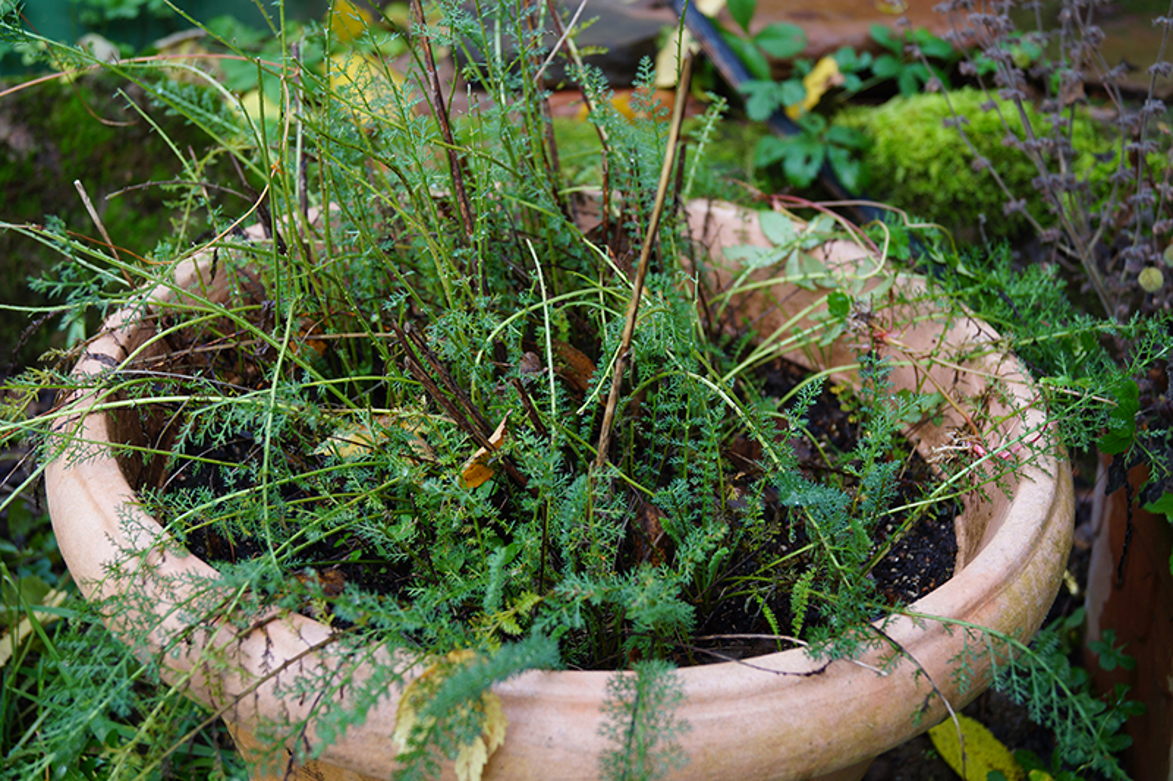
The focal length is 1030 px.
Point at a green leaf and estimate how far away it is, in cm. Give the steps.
Pixel: (1122, 419)
Opposite edges: (1112, 454), (1134, 381)
Size in the image = √((1134 - 1112)² + (454 - 381)²) = 76 px
Actual size ≈ 3.5 cm
Distance = focal length · actual size / size in the image = 1030 · 3.5 / 76 = 47.4 cm
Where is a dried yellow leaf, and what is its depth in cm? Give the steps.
Pixel: (373, 440)
Opposite edges: (314, 452), (423, 438)
Size in the image = √((423 - 314)² + (452 - 438)²) = 110 px
Actual size ≈ 4.9 cm
Distance = focal length · actual size / size in the image = 1030 · 4.9 / 110 = 45.9 cm
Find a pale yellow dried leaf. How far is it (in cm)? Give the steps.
Pixel: (468, 750)
Opposite edges: (409, 683), (491, 752)
Size in the image = √((491 - 409)² + (752 - 683)²) = 107 px
Actual size ≈ 3.7 cm
Distance = focal length · actual size / size in the image = 1030 · 3.7 / 107 = 35.6 cm
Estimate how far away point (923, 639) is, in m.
0.388
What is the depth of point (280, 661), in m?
0.376
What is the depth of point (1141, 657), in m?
0.613
